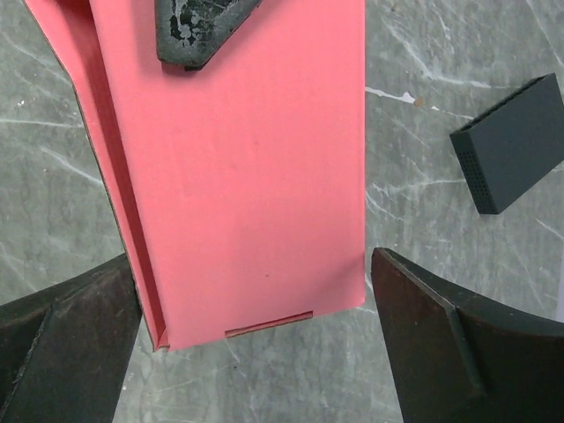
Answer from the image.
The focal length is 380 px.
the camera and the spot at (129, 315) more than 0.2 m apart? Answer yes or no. no
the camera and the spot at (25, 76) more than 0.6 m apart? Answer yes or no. no
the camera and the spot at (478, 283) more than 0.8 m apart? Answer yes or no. no
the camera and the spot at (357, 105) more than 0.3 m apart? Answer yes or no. no
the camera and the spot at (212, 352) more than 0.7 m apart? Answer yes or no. no
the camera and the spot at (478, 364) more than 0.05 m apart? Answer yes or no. yes
